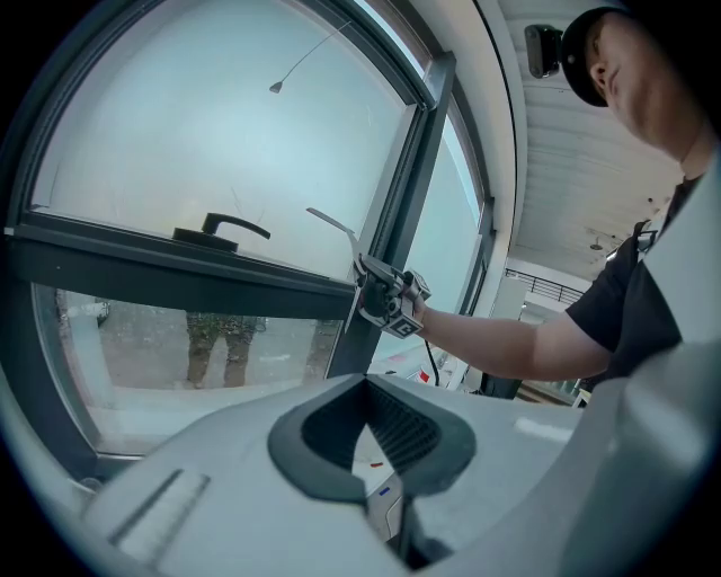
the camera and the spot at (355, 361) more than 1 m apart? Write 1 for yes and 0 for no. 0
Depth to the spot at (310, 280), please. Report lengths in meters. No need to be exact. Approximately 0.38 m.
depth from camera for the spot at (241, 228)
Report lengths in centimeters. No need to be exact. Around 27 cm.
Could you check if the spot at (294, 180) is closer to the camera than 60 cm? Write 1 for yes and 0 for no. 1
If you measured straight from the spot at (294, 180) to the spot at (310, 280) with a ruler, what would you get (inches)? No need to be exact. My estimate is 9 in.
